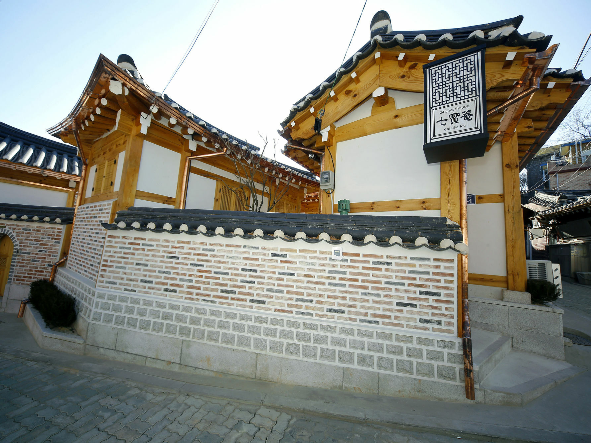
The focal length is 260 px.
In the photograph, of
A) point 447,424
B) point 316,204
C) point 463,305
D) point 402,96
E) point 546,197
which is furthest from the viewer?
point 546,197

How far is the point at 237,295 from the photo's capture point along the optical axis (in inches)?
152

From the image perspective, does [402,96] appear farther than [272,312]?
Yes

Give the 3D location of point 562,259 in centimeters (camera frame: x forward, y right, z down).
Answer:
(1605, 1578, 227)

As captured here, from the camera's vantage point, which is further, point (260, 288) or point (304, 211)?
point (304, 211)

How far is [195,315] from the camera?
12.9ft

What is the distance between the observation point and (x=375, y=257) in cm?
351

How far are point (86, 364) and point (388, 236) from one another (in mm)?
5111

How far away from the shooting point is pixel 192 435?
2.62 m

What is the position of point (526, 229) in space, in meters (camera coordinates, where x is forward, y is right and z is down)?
(20.10, 17.22, 0.59)

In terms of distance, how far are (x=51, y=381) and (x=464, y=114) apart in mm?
7128

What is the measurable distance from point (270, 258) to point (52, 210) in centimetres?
830

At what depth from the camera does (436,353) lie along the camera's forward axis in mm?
3277

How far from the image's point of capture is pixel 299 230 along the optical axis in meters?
3.66

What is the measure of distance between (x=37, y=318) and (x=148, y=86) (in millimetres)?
5513

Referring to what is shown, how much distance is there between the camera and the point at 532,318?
194 inches

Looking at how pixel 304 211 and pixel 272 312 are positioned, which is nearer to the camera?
pixel 272 312

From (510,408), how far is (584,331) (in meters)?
4.88

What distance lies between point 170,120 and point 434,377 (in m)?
6.42

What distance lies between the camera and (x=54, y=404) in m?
3.02

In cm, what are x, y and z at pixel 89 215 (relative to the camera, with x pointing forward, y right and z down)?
(594, -493, -14)

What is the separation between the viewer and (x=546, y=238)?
17419 millimetres

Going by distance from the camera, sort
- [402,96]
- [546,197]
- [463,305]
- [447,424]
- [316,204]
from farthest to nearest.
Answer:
[546,197]
[316,204]
[402,96]
[463,305]
[447,424]
